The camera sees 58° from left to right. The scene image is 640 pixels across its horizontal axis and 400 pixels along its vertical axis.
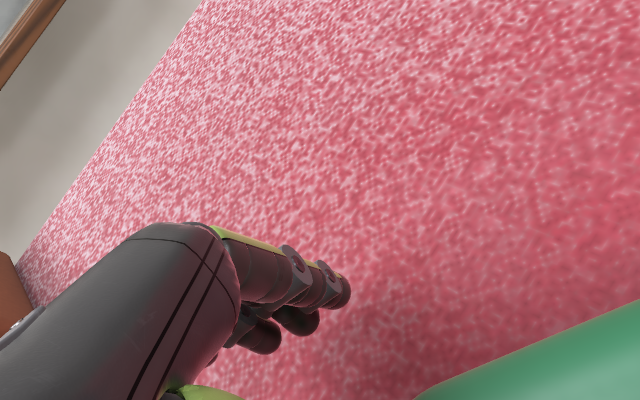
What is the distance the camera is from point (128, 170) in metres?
0.46

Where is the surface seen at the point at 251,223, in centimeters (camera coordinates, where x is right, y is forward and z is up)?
(-3.9, 33.0, -1.3)

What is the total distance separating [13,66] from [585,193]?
65.36 inches

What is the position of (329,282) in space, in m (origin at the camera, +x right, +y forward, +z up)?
(0.003, 0.201, -0.029)

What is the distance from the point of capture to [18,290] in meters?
0.45

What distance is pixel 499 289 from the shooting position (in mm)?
217

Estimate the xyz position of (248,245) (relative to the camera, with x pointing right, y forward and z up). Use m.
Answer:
(-0.020, 0.159, -0.013)

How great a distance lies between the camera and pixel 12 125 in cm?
177.3

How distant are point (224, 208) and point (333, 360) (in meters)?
0.14

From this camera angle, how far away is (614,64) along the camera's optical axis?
233 millimetres

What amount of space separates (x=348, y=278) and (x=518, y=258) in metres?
0.08

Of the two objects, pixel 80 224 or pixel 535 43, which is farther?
pixel 80 224

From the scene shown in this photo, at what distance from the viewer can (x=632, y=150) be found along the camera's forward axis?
0.21 metres

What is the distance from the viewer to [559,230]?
8.41 inches

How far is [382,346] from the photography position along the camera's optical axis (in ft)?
0.78

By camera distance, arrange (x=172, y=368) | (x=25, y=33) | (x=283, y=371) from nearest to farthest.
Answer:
1. (x=172, y=368)
2. (x=283, y=371)
3. (x=25, y=33)

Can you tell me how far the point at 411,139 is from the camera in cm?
28.3

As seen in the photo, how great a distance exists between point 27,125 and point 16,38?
34.6 cm

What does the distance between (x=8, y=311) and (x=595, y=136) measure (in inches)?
15.15

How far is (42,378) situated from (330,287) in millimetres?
126

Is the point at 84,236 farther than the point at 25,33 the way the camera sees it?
No

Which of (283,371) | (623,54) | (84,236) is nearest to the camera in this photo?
(623,54)

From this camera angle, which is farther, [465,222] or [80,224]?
[80,224]
